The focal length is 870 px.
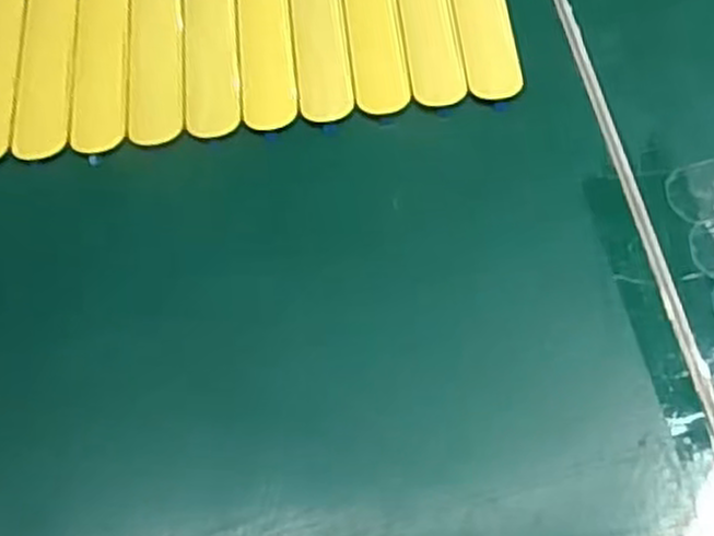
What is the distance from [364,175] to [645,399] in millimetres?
89

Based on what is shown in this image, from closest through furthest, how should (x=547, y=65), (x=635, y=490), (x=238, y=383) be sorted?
1. (x=635, y=490)
2. (x=238, y=383)
3. (x=547, y=65)

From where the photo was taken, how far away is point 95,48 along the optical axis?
25.2 centimetres

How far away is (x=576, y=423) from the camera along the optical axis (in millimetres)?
198

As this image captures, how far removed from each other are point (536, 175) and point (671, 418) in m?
0.069

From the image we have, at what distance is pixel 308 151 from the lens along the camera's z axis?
231 millimetres

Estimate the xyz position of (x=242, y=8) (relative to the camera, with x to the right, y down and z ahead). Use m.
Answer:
(-0.033, -0.076, 0.252)

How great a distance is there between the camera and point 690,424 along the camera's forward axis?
194 mm

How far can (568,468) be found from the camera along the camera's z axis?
0.194 m

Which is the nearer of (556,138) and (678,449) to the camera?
(678,449)

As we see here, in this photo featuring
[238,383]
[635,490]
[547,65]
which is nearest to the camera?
[635,490]

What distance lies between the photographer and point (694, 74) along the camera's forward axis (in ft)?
0.751

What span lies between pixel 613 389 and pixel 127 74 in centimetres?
15.7

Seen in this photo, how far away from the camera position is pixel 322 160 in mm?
230

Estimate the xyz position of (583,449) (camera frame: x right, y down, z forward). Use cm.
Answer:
(5.1, 4.1, 19.5)

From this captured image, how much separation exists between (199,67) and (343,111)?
4.4cm

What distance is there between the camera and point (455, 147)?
22.8 cm

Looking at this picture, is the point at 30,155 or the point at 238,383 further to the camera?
the point at 30,155

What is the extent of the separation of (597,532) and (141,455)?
10.3 centimetres

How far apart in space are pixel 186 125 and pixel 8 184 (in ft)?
0.162

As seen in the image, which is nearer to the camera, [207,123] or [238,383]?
[238,383]

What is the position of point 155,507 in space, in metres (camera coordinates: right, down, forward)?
(-0.045, 0.053, 0.200)

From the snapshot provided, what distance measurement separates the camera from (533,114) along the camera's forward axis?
0.229m
